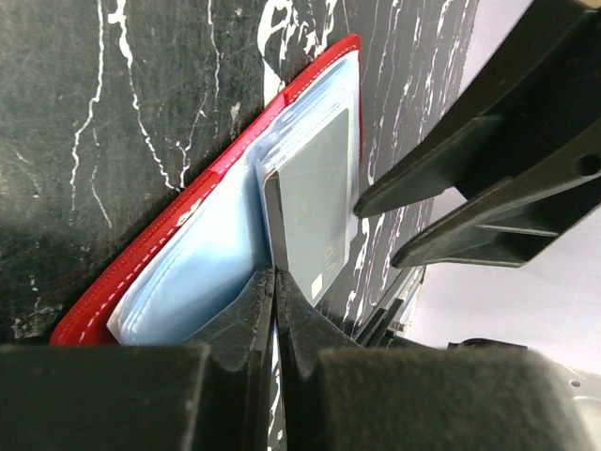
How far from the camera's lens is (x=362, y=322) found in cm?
35.8

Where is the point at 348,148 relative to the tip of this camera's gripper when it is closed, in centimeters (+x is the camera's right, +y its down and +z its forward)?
(3.0, -5.1, 2.4)

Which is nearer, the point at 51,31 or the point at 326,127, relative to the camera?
the point at 51,31

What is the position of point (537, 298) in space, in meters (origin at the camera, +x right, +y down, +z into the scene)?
(0.361, 0.111, 0.631)

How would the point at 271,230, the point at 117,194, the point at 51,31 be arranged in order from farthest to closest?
the point at 271,230 > the point at 117,194 > the point at 51,31

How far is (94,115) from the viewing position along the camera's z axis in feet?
0.25

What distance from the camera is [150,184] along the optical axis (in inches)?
3.68

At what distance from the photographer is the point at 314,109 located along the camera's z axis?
0.14 meters

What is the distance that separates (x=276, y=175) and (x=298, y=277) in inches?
2.08

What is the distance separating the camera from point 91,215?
81 millimetres

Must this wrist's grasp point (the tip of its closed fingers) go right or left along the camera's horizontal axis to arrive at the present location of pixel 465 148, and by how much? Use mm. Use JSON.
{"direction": "right", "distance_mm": 88}

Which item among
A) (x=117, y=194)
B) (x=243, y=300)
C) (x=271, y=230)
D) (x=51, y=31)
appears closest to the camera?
(x=51, y=31)

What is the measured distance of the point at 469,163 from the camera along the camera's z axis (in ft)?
0.70

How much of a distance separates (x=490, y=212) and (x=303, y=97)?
0.291 feet

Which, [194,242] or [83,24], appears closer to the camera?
[83,24]

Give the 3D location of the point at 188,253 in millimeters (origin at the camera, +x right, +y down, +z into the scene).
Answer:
(-29, 7, 103)

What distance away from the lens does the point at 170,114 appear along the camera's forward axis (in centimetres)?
9.4

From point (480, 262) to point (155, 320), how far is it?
0.517ft

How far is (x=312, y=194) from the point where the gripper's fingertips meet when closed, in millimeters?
34

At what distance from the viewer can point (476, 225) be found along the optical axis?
6.79 inches

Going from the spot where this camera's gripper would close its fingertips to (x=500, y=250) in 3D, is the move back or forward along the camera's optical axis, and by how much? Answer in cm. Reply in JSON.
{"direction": "forward", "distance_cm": 5.4}

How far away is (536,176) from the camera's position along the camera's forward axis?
164mm

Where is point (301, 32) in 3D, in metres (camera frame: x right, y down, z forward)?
(0.000, -0.067, 0.141)

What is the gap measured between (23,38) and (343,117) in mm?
116

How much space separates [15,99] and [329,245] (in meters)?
0.14

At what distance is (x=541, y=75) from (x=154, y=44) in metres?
0.17
